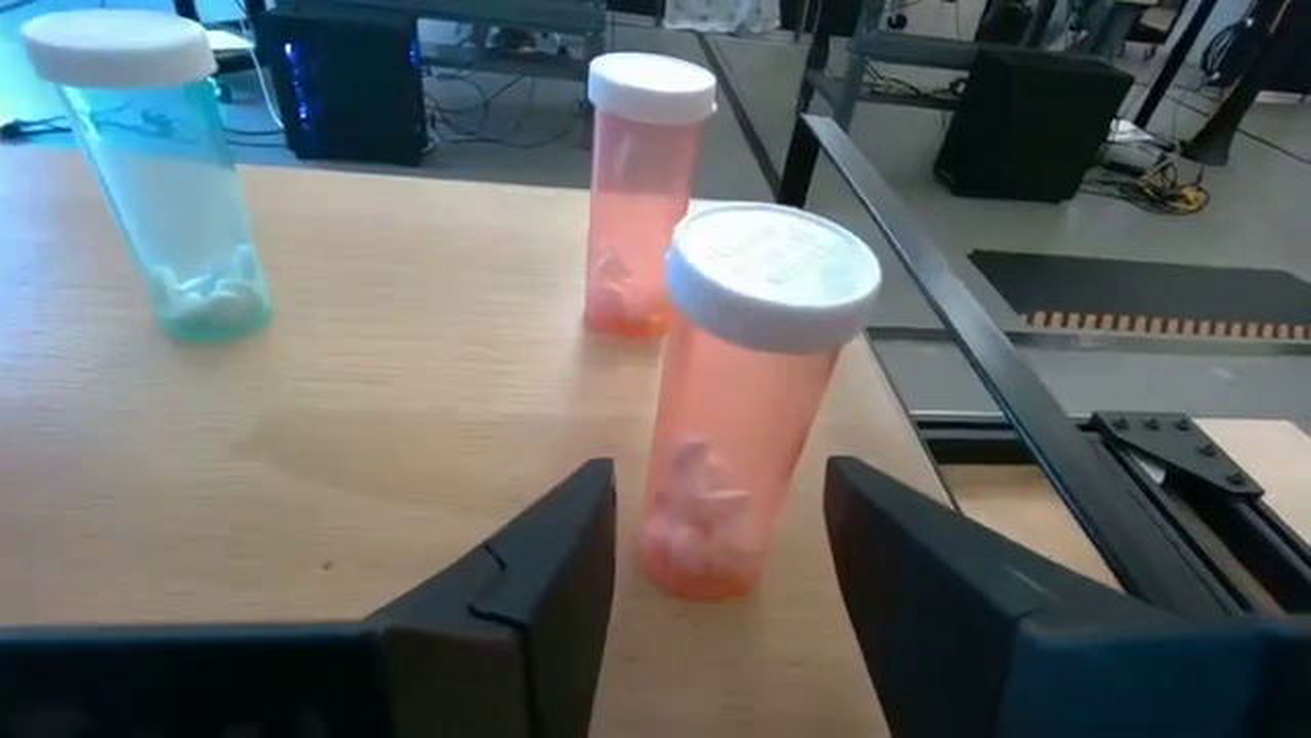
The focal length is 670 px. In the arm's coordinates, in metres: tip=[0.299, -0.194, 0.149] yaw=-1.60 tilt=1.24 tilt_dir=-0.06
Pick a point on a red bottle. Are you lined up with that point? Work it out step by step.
Red bottle: pixel (742, 400)
Spot straight below the gripper: (732, 482)
Error right in the picture: about -0.004 m
Error up in the picture: about -0.008 m (measured in the arm's xy plane; from this camera angle, the point appears above the landing spot)
Picture right, in the arm's axes = (cos(yaw), sin(yaw)) = (cos(-1.60), sin(-1.60)) = (-0.029, -1.000)
Picture up, in the arm's axes = (-sin(yaw), cos(yaw)) = (1.000, -0.029)
Move = error right * picture right + error up * picture up = -0.004 * (-0.029, -1.000) + (-0.008) * (1.000, -0.029) = (-0.008, 0.004) m
Target = tip + move = (0.299, -0.194) + (-0.008, 0.004) = (0.291, -0.190) m
Length of the move = sqrt((-0.008)^2 + 0.004^2) = 0.009 m
Lined up (within 0.02 m)? 0.009 < 0.02, so yes
